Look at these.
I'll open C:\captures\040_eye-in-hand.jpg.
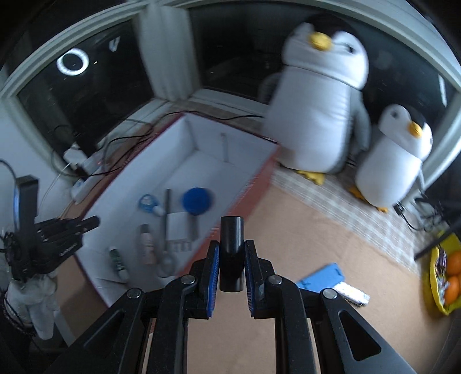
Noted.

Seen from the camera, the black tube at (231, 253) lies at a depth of 11.1 centimetres.
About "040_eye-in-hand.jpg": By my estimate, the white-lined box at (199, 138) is 33.7 centimetres from the camera.
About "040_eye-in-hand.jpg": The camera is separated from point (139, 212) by 30.8 centimetres.
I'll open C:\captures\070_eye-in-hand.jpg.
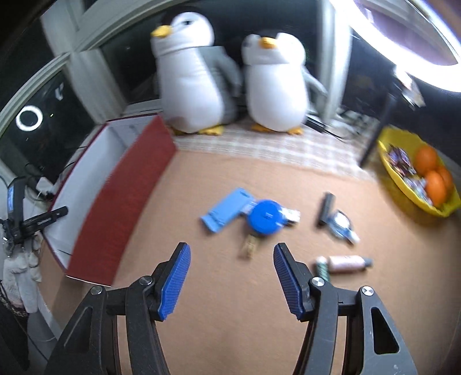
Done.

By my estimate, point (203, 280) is 22.7 centimetres from the camera.
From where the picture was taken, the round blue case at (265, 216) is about 23.4 centimetres away.
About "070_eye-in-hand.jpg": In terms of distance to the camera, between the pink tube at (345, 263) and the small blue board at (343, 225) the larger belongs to the small blue board.
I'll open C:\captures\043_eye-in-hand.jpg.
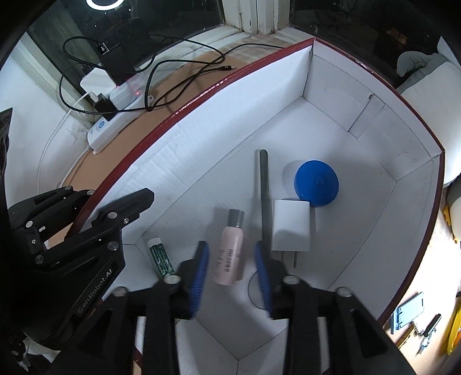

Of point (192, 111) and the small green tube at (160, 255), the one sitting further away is the small green tube at (160, 255).
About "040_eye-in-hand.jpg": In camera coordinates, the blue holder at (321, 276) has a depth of 22.7 centimetres.
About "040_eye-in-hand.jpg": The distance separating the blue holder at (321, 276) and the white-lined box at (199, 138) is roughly 33.1 centimetres.
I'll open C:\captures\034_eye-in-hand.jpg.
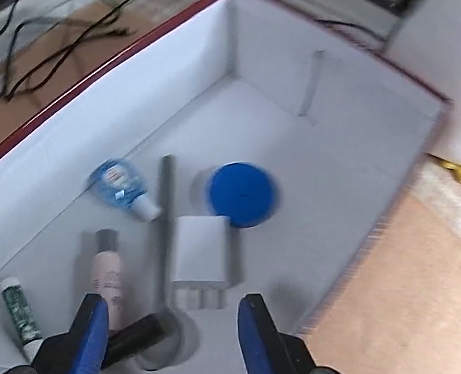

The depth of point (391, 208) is 17.9 centimetres.
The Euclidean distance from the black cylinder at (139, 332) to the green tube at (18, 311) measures 8.8 centimetres.
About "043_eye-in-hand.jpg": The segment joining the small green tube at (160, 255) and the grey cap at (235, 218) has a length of 8.7 centimetres.
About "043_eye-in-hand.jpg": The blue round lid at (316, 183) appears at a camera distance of 16.6 centimetres.
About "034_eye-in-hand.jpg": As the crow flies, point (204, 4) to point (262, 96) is 11.0 centimetres.
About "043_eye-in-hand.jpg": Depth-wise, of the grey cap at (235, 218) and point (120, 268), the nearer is point (120, 268).
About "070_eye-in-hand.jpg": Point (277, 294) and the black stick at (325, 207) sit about 14.0 centimetres from each other.
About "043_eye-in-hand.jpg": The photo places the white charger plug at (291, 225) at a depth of 15.2 centimetres.
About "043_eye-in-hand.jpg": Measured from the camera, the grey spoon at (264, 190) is 18.4 centimetres away.
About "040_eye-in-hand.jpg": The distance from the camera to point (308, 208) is 29.4 centimetres.
